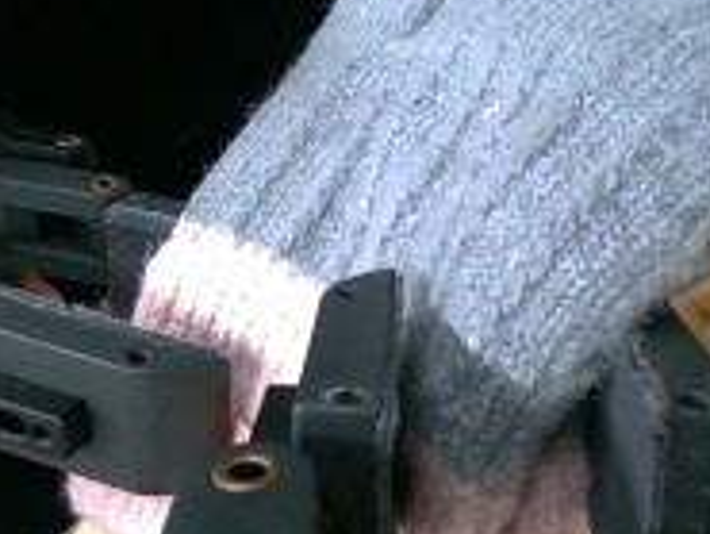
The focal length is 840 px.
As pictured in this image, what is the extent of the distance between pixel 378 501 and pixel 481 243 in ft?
0.117

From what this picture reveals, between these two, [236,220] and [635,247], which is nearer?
[635,247]

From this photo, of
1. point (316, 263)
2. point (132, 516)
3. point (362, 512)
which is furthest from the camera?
point (132, 516)

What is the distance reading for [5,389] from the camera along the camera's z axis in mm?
120

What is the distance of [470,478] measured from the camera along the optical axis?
0.299 ft

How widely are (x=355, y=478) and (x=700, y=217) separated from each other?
0.045m

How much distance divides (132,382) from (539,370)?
0.189 ft

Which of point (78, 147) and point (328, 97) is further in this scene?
point (78, 147)

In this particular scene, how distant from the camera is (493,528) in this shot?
0.297 feet

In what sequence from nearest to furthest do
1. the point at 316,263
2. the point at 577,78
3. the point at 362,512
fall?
the point at 362,512
the point at 577,78
the point at 316,263

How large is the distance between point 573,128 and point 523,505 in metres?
0.044

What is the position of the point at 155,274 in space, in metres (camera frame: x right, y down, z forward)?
(-0.034, 0.001, 0.146)

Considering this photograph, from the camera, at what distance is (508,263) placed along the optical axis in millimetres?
94

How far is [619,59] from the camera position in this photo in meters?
0.097

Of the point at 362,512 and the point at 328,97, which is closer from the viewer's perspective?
the point at 362,512

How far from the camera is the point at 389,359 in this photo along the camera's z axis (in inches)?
3.21

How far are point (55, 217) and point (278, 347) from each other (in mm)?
73

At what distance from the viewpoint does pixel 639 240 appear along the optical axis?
88 mm

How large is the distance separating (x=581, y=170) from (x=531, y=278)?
0.54 inches

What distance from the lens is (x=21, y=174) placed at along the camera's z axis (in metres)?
0.168

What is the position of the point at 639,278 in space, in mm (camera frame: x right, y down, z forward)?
(30, 1, 87)

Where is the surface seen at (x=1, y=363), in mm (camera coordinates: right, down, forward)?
(-50, 14, 121)

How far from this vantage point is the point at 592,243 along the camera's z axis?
9.0cm
